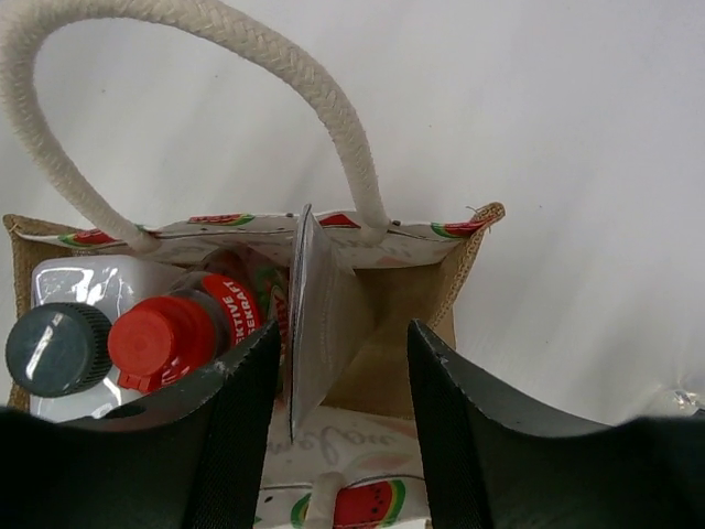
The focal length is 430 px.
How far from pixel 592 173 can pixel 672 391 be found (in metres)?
0.168

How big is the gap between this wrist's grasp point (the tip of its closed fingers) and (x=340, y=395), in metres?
0.178

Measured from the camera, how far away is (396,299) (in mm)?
314

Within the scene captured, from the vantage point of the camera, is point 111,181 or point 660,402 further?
point 111,181

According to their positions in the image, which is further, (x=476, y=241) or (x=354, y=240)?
(x=354, y=240)

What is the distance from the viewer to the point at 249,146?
34.4 cm

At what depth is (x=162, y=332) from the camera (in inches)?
5.08

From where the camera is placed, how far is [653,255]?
1.035ft

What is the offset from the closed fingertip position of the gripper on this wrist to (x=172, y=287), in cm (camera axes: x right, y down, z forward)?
(-6.9, -1.3, 2.5)

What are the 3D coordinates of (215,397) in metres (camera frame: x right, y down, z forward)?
(-0.026, 0.025, 0.083)

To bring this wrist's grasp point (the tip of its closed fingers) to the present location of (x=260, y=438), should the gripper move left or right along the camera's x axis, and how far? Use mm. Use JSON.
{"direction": "left", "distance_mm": 21}

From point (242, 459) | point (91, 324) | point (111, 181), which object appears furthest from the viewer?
point (111, 181)

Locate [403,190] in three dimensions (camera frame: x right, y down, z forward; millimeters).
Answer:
(39, -60, 332)

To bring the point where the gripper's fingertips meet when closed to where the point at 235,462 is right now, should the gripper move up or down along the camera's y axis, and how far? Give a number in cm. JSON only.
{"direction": "down", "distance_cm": 2.1}

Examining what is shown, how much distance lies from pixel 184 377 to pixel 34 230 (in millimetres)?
147

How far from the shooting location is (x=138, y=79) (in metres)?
0.356

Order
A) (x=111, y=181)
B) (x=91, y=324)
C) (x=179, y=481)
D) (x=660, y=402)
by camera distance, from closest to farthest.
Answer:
(x=179, y=481), (x=91, y=324), (x=660, y=402), (x=111, y=181)

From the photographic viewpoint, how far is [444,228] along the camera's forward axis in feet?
0.565

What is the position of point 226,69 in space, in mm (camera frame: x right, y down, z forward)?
(-103, -163, 352)

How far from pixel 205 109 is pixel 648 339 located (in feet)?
1.255

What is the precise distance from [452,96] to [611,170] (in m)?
0.133

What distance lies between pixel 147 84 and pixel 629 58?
386 mm

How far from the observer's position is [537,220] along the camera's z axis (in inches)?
12.75

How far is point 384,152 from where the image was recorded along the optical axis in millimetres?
336

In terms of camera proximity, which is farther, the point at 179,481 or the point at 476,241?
the point at 476,241

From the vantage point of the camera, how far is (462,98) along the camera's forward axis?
33.6 centimetres

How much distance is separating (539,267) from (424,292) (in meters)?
0.090
